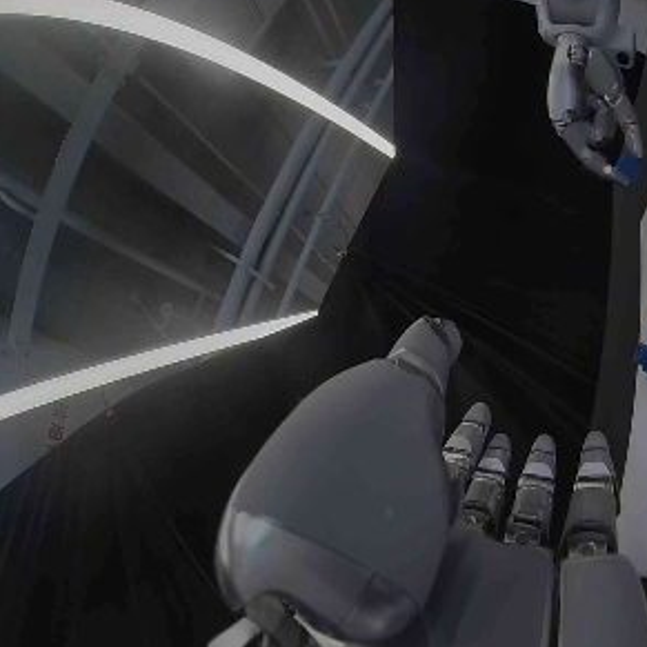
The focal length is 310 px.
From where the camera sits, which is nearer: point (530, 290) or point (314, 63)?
point (530, 290)

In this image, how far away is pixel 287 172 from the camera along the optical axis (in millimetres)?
2279

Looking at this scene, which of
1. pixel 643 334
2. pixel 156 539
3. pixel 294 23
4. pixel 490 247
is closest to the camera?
pixel 643 334

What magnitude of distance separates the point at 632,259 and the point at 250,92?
2623 mm

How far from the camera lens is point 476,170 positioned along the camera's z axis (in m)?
1.339

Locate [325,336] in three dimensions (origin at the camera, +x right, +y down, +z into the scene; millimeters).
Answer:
(9, 51, 1494)

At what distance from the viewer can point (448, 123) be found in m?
1.323

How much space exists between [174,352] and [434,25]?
5.975 feet

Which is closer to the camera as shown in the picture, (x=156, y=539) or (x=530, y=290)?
(x=156, y=539)

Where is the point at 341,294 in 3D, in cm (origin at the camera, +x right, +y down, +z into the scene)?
(8.9, -12.1, 155.4)

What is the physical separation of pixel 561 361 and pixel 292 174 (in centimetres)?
212.4

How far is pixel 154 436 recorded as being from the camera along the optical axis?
0.837 metres

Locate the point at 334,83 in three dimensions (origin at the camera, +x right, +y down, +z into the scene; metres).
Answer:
(0.023, -1.677, 2.333)

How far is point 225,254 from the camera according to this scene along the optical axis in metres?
2.372

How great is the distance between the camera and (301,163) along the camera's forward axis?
231.7cm

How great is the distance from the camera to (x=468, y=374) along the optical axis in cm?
97.5

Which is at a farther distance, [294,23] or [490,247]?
[294,23]

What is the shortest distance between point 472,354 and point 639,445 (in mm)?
914

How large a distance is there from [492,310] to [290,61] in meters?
2.393

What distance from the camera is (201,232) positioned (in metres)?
2.265

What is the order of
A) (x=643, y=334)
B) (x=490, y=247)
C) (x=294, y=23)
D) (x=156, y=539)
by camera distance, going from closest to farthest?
(x=643, y=334)
(x=156, y=539)
(x=490, y=247)
(x=294, y=23)

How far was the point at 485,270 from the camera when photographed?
3.670 ft

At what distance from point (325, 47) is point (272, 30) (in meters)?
0.548
